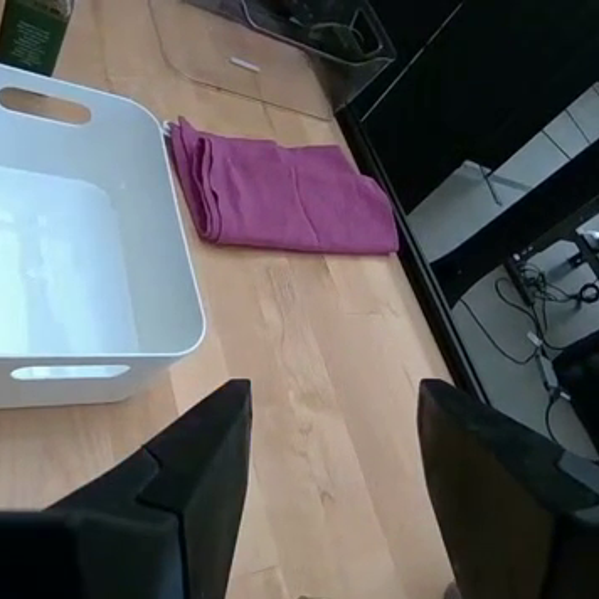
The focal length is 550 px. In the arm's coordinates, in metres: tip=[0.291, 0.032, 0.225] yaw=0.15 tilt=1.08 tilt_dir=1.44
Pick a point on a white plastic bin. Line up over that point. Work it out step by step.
White plastic bin: at (61, 313)
Going straight down, the gripper lands at: (83, 594)
Error right in the picture ≈ -0.049 m
Error up in the picture ≈ 0.159 m
Picture right, in the arm's axes = (cos(yaw), sin(yaw)) = (cos(0.15), sin(0.15)) = (0.989, 0.149)
Picture up, in the arm's axes = (-sin(yaw), cos(yaw)) = (-0.149, 0.989)
Move = error right × picture right + error up × picture up = -0.049 × (0.989, 0.149) + 0.159 × (-0.149, 0.989) = (-0.072, 0.150) m
Goal = tip + move = (0.291, 0.032) + (-0.072, 0.150) = (0.219, 0.182) m
Length of the move = √((-0.072)² + 0.150²) = 0.166 m
Lined up already (within 0.02 m)? 0.166 ≥ 0.02, so no
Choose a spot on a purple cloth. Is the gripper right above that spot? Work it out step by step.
Purple cloth: at (285, 199)
Going straight down, the gripper lands at: (83, 594)
Error right in the picture ≈ 0.113 m
Error up in the picture ≈ 0.348 m
Picture right, in the arm's axes = (cos(yaw), sin(yaw)) = (cos(0.15), sin(0.15)) = (0.989, 0.149)
Picture up, in the arm's axes = (-sin(yaw), cos(yaw)) = (-0.149, 0.989)
Move = error right × picture right + error up × picture up = 0.113 × (0.989, 0.149) + 0.348 × (-0.149, 0.989) = (0.060, 0.361) m
Goal = tip + move = (0.291, 0.032) + (0.060, 0.361) = (0.351, 0.393) m
Length of the move = √(0.060² + 0.361²) = 0.366 m
Lined up (within 0.02 m)? 0.366 ≥ 0.02, so no
